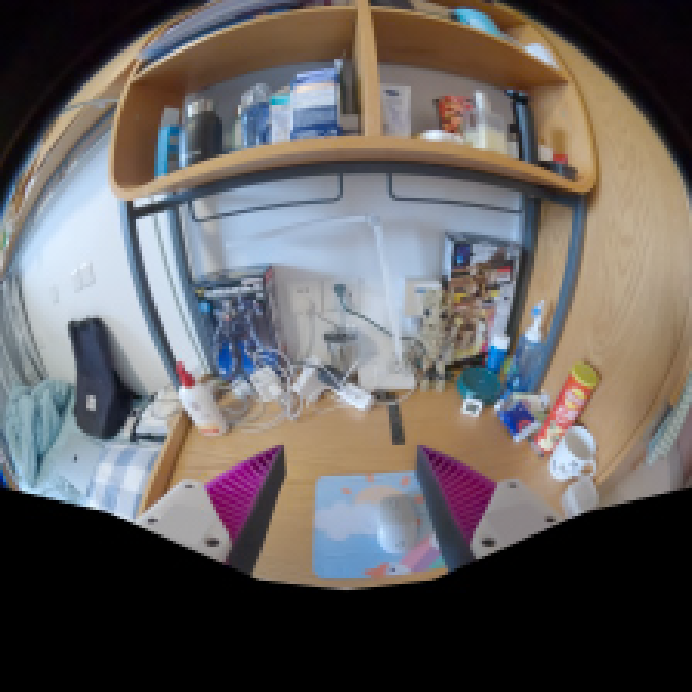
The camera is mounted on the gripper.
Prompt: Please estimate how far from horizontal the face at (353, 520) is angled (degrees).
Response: 1 deg

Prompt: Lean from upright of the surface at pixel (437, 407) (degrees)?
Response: 90 deg

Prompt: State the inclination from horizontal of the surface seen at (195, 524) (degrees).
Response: 32 deg

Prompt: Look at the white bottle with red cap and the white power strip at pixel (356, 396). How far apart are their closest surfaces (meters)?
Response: 0.27 m

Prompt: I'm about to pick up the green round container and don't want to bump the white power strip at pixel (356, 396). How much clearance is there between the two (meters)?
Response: 0.22 m

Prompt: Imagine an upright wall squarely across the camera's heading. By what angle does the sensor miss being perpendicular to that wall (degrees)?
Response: 56 deg

